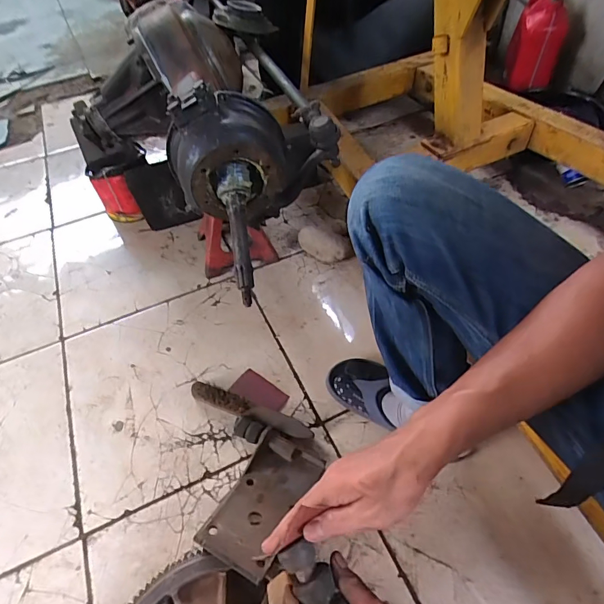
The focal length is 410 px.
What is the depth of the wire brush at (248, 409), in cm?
72.2
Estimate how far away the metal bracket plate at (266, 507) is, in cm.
60.9
